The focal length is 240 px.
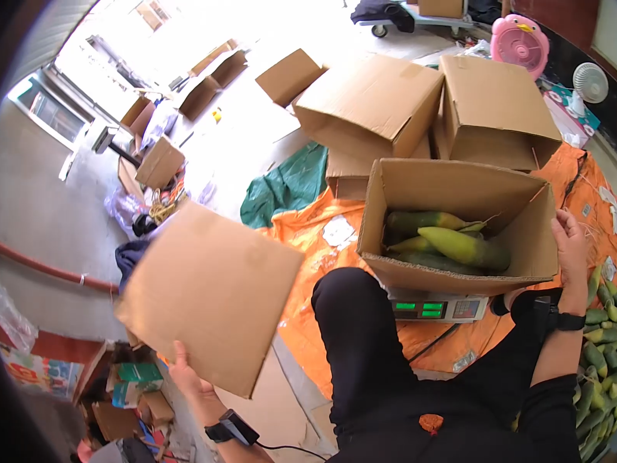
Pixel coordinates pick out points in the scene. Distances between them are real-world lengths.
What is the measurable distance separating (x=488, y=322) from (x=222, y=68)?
2621 mm

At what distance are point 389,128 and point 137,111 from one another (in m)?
2.618

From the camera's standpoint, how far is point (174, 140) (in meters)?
1.942

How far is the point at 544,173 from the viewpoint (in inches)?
25.46

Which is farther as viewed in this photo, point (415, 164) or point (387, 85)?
point (387, 85)

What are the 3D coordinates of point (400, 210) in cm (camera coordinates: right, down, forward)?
(21.7, -5.0, 53.6)

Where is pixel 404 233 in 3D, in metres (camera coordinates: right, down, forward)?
(0.226, 0.005, 0.531)

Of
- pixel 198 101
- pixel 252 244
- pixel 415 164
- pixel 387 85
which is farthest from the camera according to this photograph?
pixel 198 101

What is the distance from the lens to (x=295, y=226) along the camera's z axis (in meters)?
0.968

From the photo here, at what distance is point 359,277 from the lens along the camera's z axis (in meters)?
0.418

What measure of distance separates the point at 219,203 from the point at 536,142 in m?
1.471

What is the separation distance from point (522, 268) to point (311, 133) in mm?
768

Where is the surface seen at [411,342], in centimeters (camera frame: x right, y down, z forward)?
(32.5, 36.4, 66.0)

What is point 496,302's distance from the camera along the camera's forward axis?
558mm

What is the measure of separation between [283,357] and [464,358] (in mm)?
657

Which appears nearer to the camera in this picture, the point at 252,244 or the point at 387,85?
the point at 252,244

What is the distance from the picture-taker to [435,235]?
1.361 ft

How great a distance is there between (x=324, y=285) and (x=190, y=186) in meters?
1.197

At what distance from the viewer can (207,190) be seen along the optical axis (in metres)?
1.312

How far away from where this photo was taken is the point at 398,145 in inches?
20.13

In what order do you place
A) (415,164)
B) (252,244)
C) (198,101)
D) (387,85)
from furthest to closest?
(198,101) > (387,85) > (252,244) > (415,164)

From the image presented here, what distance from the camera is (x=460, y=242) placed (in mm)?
399
